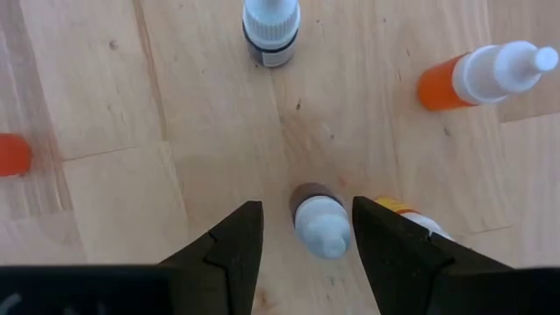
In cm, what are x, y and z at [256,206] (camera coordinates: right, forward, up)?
(-0.8, 9.4, -1.6)

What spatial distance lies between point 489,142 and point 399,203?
1.87 inches

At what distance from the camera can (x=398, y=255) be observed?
73 mm

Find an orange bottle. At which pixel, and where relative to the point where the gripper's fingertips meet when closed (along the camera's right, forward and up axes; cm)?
[477, 77], offset (4.8, -2.5, 4.3)

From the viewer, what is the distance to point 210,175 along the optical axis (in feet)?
0.39

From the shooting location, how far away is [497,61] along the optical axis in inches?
3.06

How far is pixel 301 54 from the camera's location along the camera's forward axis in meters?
0.12

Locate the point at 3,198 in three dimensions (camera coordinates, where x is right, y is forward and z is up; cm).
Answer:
(-11.7, 11.8, -1.7)

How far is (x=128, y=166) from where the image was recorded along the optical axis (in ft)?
0.39

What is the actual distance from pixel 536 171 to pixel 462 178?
3.3 cm

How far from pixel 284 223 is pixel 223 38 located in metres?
0.08

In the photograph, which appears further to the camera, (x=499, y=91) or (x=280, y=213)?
(x=280, y=213)

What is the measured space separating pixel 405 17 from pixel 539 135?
0.252 ft

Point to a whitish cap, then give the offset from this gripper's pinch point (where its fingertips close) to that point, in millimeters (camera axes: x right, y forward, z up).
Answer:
[321, 227], offset (2, -18, -3)

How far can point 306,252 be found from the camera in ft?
0.41

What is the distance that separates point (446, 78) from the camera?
0.319ft

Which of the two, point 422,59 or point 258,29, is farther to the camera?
point 422,59

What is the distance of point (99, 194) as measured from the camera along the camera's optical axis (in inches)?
4.68

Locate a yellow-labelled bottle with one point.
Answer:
[394, 205]
